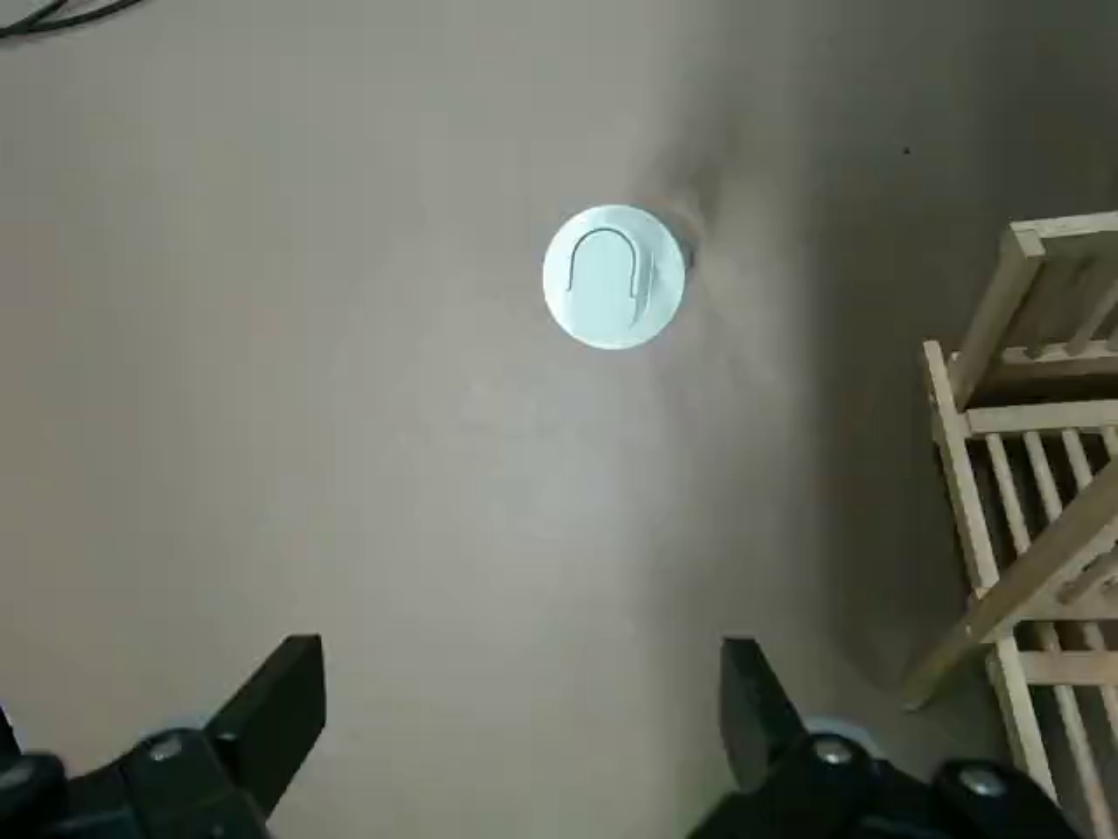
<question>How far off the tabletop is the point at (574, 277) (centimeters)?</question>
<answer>25.2 centimetres.</answer>
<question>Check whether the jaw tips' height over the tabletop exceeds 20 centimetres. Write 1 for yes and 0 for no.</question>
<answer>1.</answer>
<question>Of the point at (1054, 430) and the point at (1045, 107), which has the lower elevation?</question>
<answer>The point at (1045, 107).</answer>
